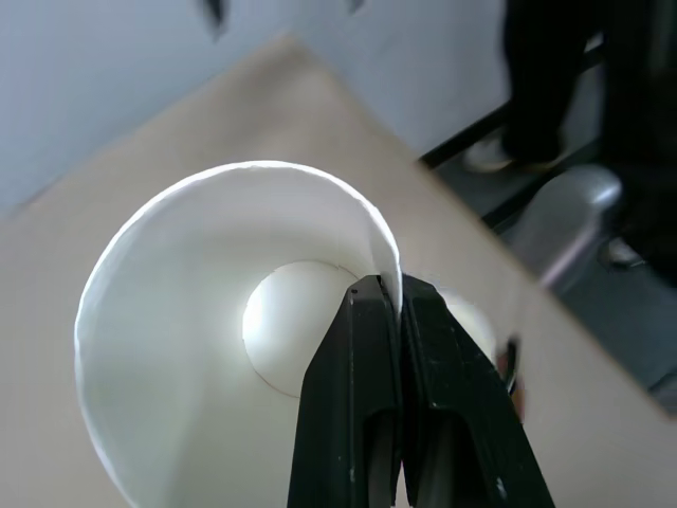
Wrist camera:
- For this image, determine the depth of the holder at pixel (506, 365). [cm] Tell me briefly.
- It's roughly 30 cm from the lens.
- Which one is closer up, the surface at (194, 312) or the surface at (117, 377)? Tell me briefly.
- the surface at (117, 377)
- Could you estimate how far the surface at (243, 287) is from the camera? [cm] Tell me briefly.
- Depth: 14 cm.
- Estimate depth: the surface at (237, 366). [cm] Tell me briefly.
- 14 cm.
